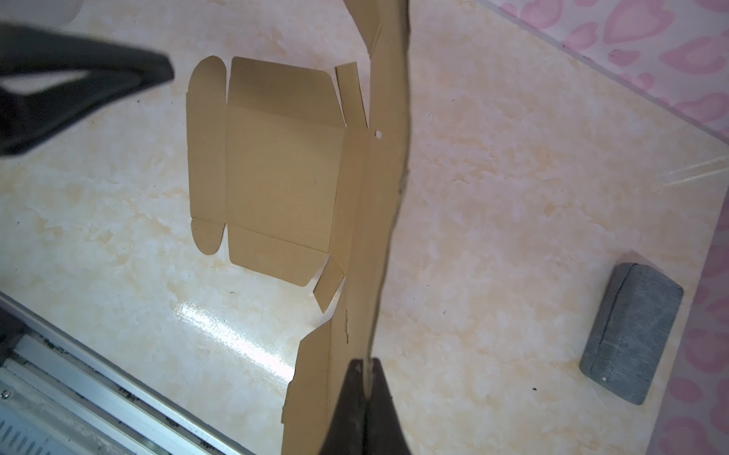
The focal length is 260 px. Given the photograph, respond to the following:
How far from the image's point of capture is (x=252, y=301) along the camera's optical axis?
0.34 m

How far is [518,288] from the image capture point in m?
0.36

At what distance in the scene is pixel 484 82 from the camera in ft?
1.32

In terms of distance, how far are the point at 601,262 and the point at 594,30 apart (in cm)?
34.2

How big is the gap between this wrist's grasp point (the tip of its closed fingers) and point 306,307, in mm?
262

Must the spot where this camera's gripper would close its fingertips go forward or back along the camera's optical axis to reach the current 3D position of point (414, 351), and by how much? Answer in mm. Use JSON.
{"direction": "forward", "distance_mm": 247}

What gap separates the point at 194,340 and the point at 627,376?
55.2cm

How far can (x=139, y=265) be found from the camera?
338 millimetres

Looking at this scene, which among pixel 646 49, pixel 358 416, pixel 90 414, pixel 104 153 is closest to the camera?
pixel 358 416

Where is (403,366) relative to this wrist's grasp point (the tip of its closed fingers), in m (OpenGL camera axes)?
(0.056, -0.120, -0.243)

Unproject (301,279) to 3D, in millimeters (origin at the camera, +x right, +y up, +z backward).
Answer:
(-81, -64, -339)

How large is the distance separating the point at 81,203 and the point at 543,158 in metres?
0.66

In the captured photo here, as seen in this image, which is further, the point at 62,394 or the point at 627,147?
the point at 627,147

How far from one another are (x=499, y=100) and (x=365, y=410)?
0.46m

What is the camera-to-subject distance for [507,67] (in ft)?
1.34

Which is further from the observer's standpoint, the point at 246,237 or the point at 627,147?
the point at 627,147

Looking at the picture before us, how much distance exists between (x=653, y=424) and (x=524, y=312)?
218 millimetres

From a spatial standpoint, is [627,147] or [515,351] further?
[627,147]

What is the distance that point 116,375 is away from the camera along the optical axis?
31.9cm

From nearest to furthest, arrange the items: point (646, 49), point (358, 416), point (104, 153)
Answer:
point (358, 416) < point (104, 153) < point (646, 49)

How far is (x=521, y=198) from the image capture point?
1.244 feet

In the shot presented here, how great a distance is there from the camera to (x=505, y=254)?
366mm

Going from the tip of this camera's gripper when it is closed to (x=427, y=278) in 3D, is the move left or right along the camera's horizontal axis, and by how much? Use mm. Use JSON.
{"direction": "right", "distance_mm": 91}

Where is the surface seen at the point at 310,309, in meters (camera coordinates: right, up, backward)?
(-0.069, -0.101, -0.341)

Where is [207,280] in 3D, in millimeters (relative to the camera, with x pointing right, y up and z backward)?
(-206, -65, -340)

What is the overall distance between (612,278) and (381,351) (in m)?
0.35

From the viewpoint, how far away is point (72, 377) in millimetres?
315
